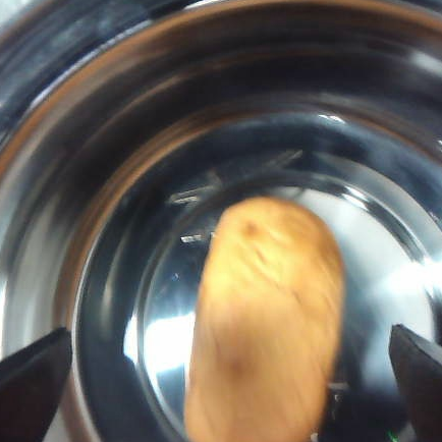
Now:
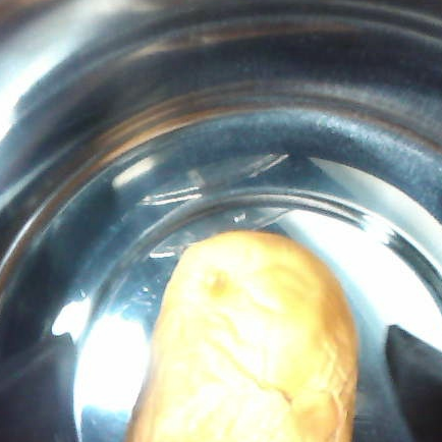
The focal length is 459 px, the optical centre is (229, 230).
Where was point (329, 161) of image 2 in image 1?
[326, 151]
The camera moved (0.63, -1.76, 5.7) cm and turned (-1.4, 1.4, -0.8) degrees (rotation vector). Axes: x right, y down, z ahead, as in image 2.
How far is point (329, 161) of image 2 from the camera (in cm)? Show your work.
Same point in image 1: (326, 151)
Lens distortion: small
Without the rotation = (326, 151) rotated by (1.4, -1.4, 0.8) degrees = (316, 141)
Parallax in y = 141 - 161 = -20 px
Pixels from centre = 141 - 230 = -89 px
Depth = (focal length * move down - pixels from centre * move ahead) / parallax = (459 * (-1.76) - (-89) * 5.7) / (-20) = (-807.84 - (-507.3)) / (-20) = -300.54 / (-20) = 15.0 cm
